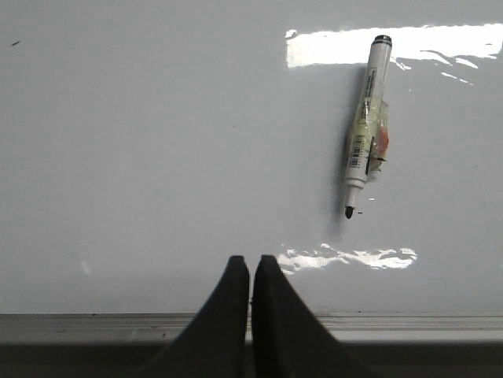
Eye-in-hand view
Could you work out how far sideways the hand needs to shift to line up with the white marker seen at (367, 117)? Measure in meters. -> 0.082 m right
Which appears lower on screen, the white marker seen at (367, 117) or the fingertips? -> The fingertips
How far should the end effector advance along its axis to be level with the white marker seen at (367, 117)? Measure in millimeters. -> Roughly 166 mm
